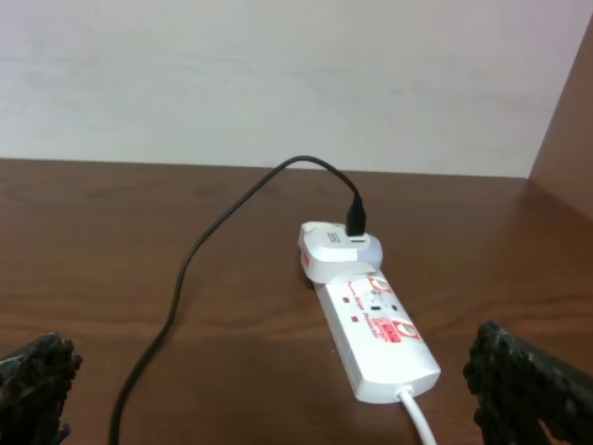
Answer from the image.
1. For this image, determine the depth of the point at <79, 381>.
around 0.266 metres
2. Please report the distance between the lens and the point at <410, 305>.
around 0.391 metres
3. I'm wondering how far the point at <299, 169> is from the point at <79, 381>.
around 0.451 metres
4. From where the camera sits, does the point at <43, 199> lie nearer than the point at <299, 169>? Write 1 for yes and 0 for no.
1
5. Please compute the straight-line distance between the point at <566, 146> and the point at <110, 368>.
around 0.718 metres
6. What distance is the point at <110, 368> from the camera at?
around 0.278 metres
